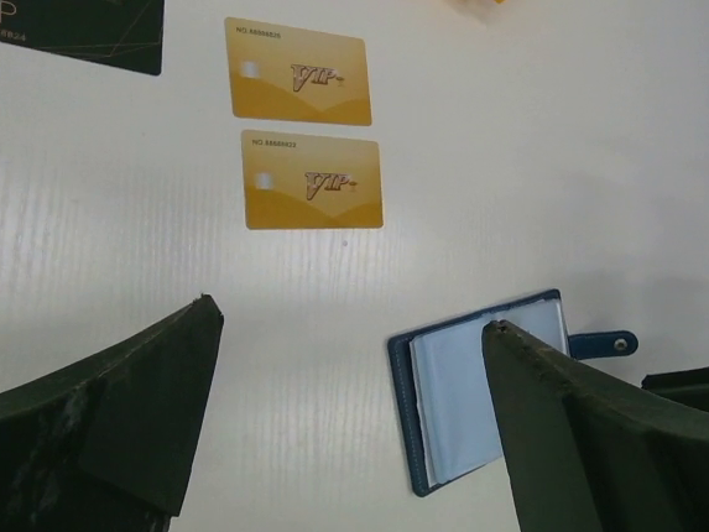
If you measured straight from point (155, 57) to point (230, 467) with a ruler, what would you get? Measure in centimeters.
about 21.0 cm
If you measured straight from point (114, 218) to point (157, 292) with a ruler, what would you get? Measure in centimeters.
about 4.0 cm
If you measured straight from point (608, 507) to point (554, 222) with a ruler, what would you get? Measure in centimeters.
about 33.5 cm
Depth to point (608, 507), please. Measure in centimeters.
about 7.1 cm
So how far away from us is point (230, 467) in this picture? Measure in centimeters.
about 25.0 cm
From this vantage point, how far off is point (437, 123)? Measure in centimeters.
about 32.4 cm
